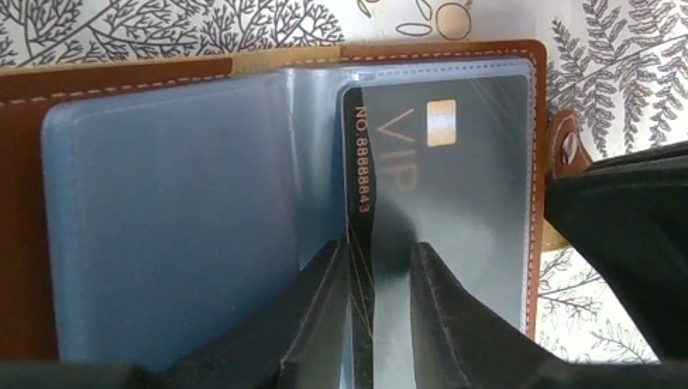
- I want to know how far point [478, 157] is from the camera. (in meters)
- Depth: 0.153 m.
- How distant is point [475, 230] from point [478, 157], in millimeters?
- Around 20 mm, point to point.
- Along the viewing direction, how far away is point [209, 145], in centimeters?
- Depth: 11.2 cm.
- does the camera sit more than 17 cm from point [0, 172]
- No
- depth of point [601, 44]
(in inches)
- About 7.0 in.
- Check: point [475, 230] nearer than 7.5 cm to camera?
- No
